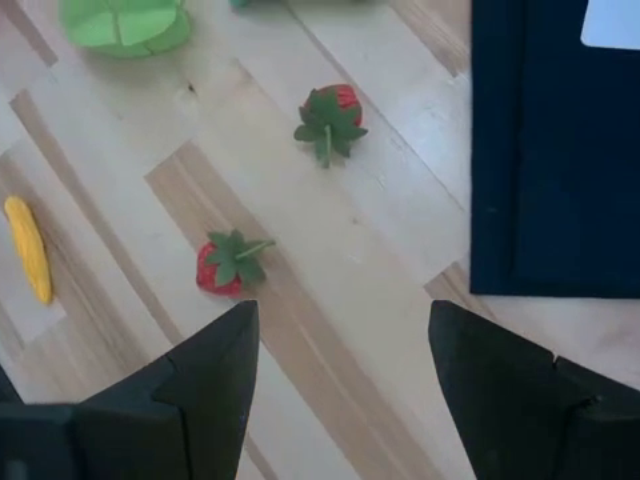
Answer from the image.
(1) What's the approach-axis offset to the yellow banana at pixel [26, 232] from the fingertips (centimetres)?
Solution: Around 15.0 cm to go.
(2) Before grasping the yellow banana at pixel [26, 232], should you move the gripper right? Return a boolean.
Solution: False
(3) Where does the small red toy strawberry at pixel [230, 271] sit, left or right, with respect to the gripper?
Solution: Left, judging by the image.
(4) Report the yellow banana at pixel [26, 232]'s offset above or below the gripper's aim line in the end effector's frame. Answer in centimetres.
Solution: The up/down offset of the yellow banana at pixel [26, 232] from the tool axis, in the gripper frame, is 3.0 cm down.
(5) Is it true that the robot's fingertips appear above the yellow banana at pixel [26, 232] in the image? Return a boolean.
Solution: False.
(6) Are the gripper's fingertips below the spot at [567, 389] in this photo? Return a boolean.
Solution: False.
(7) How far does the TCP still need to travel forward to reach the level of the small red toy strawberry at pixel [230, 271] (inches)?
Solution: 4.1 in.
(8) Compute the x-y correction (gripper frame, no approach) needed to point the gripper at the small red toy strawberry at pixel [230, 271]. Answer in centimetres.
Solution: Move 4.8 cm to the left and 3.5 cm down.
